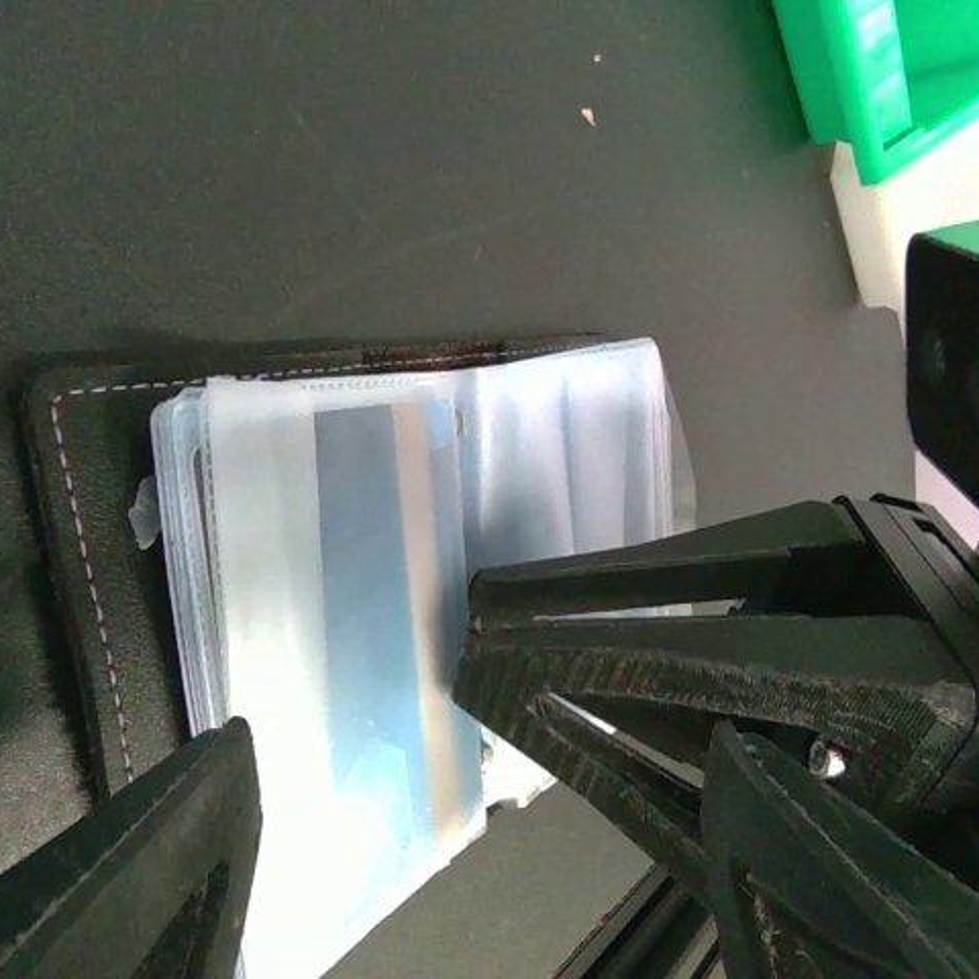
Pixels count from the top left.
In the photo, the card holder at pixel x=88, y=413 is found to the left of the gripper.
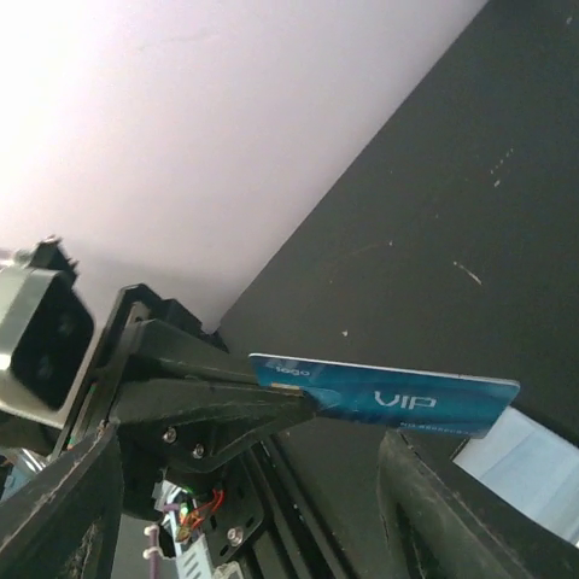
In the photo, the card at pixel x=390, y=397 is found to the right of the gripper.
